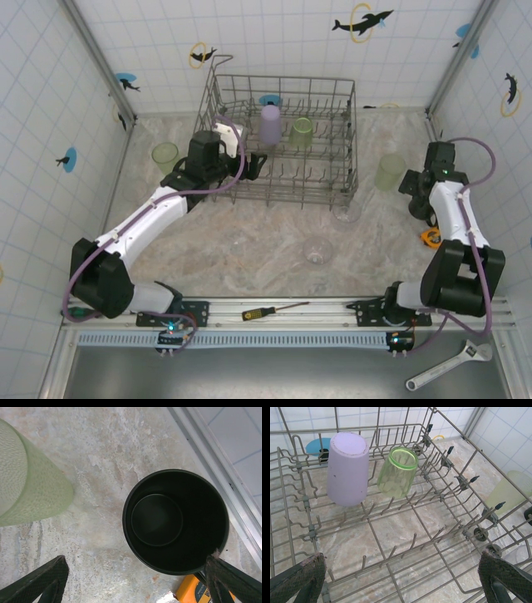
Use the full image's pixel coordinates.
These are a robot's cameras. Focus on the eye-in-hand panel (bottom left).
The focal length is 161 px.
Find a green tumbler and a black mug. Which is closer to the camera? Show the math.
Green tumbler: pixel (28, 484), depth ≈ 10.4 cm
Black mug: pixel (176, 521), depth ≈ 21.1 cm
Compare the depths: 10.4 < 21.1
Answer: green tumbler
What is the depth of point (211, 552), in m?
0.126
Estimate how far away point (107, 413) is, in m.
0.227
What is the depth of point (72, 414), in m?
0.226
